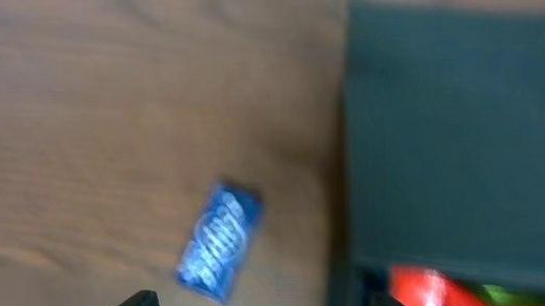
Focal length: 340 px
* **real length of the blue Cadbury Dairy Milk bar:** 3.1 inches
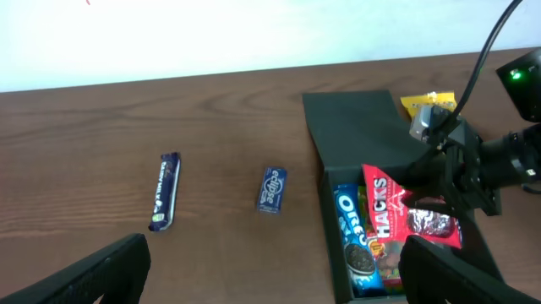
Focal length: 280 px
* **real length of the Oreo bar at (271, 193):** 3.1 inches
